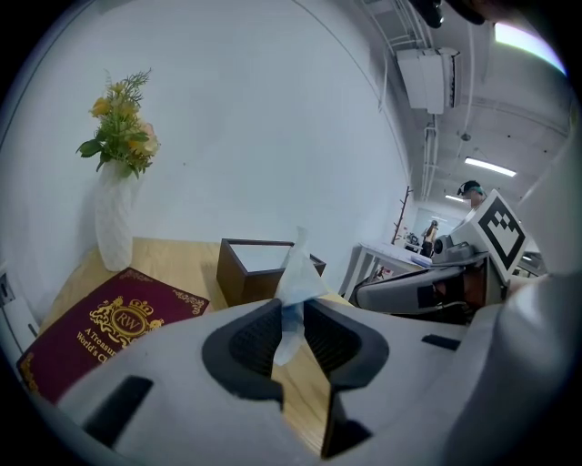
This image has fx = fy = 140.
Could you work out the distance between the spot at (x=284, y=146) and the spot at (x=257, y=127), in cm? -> 12.2 cm
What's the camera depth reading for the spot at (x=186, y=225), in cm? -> 35.2 cm
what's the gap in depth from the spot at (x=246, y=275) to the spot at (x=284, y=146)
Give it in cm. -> 30.1 cm
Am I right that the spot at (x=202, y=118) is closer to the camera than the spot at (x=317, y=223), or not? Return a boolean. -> true
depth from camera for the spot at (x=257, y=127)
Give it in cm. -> 39.4 cm
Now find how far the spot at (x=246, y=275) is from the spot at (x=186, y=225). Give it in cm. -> 31.5 cm
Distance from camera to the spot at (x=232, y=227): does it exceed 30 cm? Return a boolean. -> true
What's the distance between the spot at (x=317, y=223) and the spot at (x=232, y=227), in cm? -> 44.7 cm
